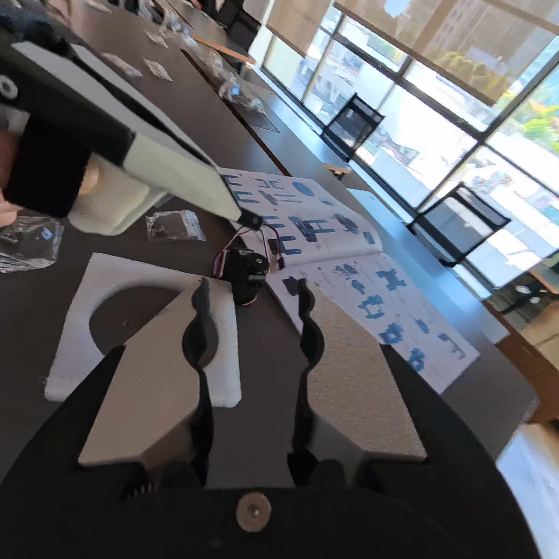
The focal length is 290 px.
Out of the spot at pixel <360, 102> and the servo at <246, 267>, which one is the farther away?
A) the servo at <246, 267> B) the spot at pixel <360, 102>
B
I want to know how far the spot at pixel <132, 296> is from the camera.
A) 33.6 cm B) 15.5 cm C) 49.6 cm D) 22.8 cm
D
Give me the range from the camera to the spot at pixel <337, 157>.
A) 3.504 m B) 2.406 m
B
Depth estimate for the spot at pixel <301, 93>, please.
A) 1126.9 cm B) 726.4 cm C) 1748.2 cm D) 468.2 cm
D
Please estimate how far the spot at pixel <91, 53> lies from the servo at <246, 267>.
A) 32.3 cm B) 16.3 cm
B
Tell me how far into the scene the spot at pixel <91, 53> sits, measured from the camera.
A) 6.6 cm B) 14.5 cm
B
